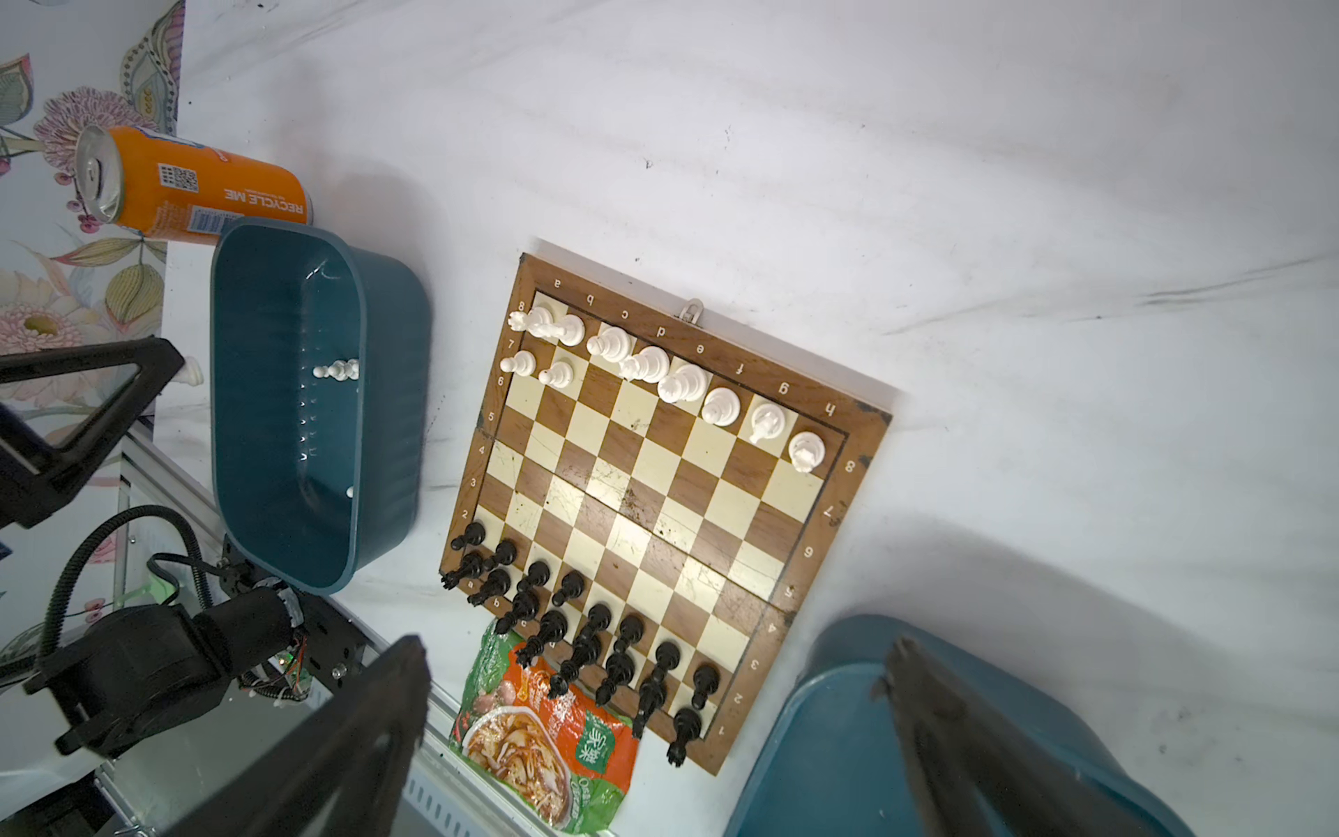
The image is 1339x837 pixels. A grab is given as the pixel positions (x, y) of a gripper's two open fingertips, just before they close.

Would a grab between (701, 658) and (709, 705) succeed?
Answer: Yes

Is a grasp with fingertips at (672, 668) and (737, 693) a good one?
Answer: No

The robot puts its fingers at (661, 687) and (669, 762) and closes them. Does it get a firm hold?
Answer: No

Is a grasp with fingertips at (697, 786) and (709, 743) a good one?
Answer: No

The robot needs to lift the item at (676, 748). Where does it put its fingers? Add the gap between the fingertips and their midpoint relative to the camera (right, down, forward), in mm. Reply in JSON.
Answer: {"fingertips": [[683, 691], [689, 767]], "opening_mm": 47, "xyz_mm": [20, 194, 291]}

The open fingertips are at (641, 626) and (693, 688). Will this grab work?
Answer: No

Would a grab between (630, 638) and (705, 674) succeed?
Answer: No

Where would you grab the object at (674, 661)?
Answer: [[652, 633], [682, 679]]

